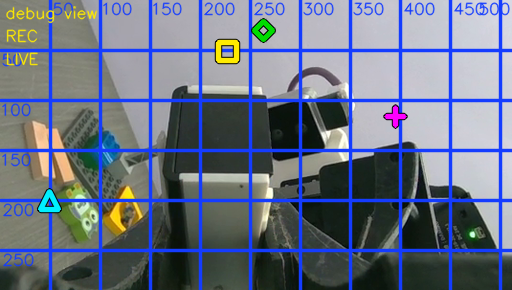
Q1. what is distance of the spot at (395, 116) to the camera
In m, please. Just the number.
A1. 0.814

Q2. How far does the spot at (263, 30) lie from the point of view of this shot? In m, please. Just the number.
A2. 0.820

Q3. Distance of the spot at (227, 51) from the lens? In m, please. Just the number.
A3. 0.830

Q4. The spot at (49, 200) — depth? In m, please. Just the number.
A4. 0.504

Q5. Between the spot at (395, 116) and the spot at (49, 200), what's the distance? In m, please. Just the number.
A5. 0.625

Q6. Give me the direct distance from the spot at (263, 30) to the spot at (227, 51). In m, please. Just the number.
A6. 0.084

